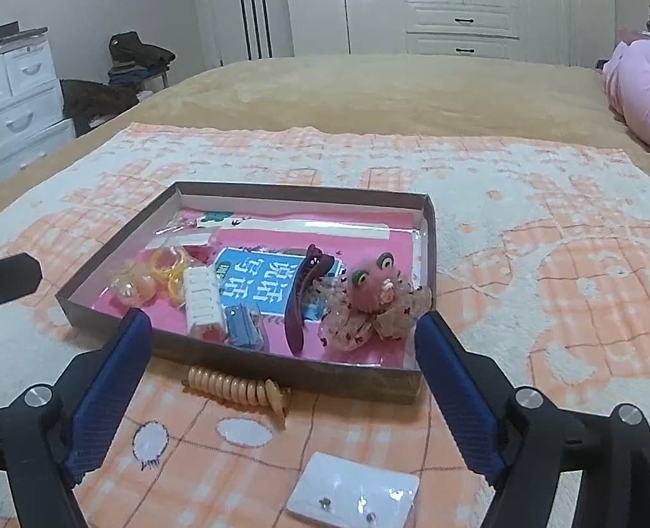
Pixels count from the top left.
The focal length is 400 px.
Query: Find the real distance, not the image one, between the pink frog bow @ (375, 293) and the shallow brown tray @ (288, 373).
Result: 82 mm.
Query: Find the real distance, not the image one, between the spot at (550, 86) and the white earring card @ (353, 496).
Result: 1321 mm.
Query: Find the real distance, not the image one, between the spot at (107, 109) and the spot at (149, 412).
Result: 1745 mm.
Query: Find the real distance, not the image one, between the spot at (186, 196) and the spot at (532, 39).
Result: 2664 mm.
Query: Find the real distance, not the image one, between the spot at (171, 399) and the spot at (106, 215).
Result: 329 mm.
